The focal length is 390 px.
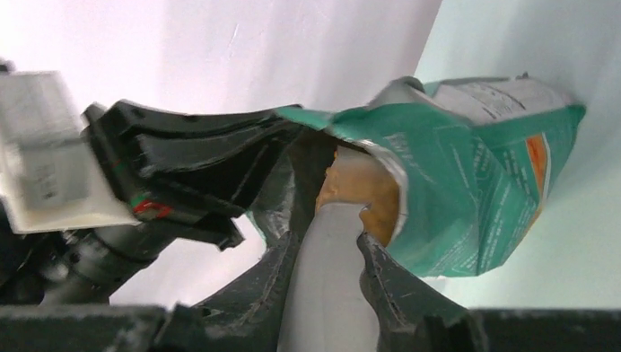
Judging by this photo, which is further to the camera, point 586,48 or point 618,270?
point 586,48

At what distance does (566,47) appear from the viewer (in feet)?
1.442

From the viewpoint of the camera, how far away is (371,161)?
18.6 centimetres

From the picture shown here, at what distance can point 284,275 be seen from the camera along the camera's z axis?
0.099m

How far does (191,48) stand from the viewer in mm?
656

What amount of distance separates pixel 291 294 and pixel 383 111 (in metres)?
0.150

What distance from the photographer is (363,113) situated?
226 millimetres

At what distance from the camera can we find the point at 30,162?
146 millimetres

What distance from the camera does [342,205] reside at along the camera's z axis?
0.161m

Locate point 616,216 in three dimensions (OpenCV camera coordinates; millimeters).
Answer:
(299, 40, 358)

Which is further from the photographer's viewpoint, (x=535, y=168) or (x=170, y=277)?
(x=170, y=277)

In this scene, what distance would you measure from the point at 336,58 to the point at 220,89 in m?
0.221

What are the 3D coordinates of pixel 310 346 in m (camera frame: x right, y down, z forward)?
(0.000, 0.038, 0.086)

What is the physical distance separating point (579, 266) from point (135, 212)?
421mm

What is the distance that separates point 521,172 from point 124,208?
28.2 centimetres

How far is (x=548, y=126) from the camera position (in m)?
0.348

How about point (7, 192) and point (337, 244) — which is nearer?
point (337, 244)

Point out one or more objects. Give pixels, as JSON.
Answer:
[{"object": "bag", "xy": [476, 180]}]
